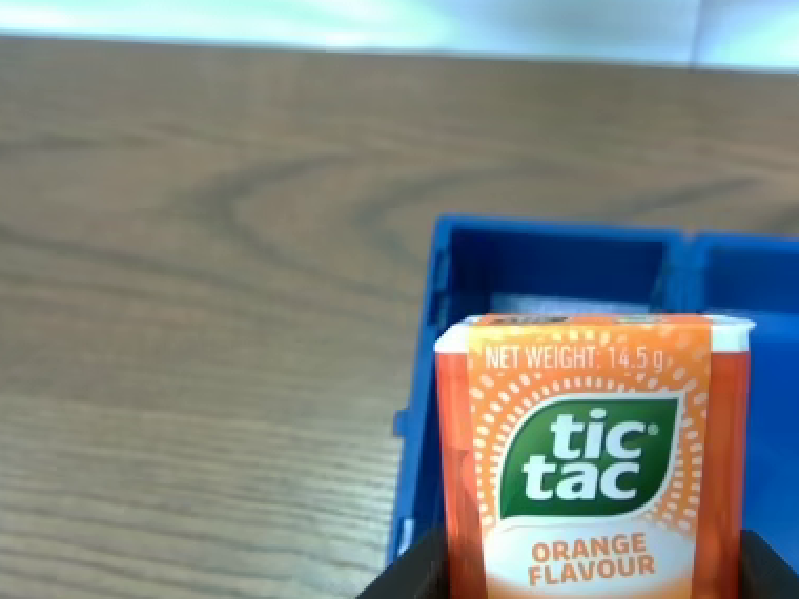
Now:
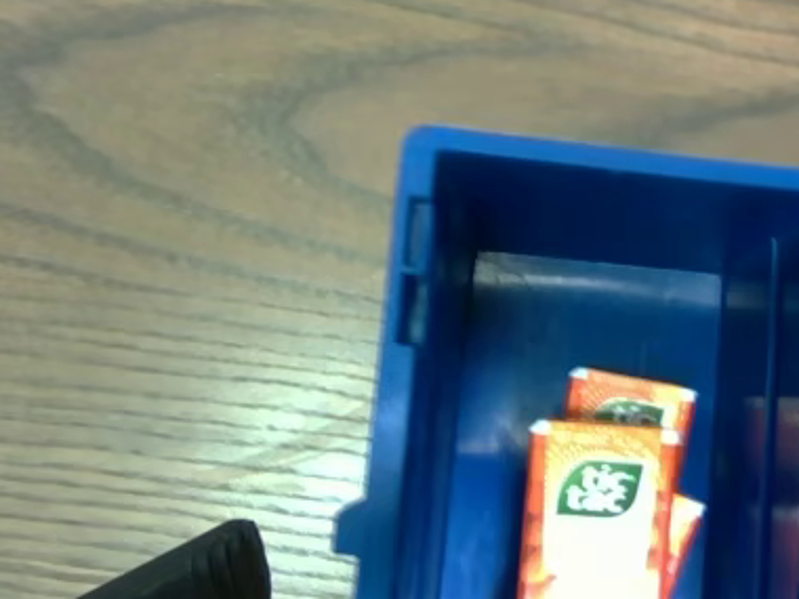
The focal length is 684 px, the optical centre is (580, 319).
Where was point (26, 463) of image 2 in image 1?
[219, 429]
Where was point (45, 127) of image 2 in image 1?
[240, 231]
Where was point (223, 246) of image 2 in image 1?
[339, 298]
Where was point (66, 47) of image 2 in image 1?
[254, 185]
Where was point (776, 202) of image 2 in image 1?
[640, 248]
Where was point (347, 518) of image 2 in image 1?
[401, 414]
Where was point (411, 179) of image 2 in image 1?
[438, 242]
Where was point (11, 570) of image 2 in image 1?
[208, 493]
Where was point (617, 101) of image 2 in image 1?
[583, 200]
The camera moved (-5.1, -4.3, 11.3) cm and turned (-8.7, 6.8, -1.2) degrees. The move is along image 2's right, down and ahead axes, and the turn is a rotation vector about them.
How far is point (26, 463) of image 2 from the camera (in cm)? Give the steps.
In image 1: (219, 429)
Lens distortion: small
With the camera's turn undone = (219, 429) rotated by (8.7, -6.8, 1.2) degrees = (112, 319)
Shift in y = 319 - 463 = -144 px
Pixels from centre = 319 - 319 = 0 px
Depth = (focal length × move down - pixels from centre × move ahead) / shift = (684 × (-4.3) - 0 × 11.3) / (-144) = (-2941.2 - 0) / (-144) = -2941.2 / (-144) = 20.4 cm
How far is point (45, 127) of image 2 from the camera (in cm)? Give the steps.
In image 1: (240, 231)
Lens distortion: small
With the camera's turn undone = (240, 231) rotated by (8.7, -6.8, 1.2) degrees = (121, 103)
Shift in x = 121 - 45 = 76 px
Pixels from centre = 121 - 580 = -459 px
Depth = (focal length × move right - pixels from centre × move ahead) / shift = (684 × (-5.1) - (-459) × 11.3) / 76 = (-3488.4 - (-5186.7)) / 76 = 1698.3 / 76 = 22.3 cm
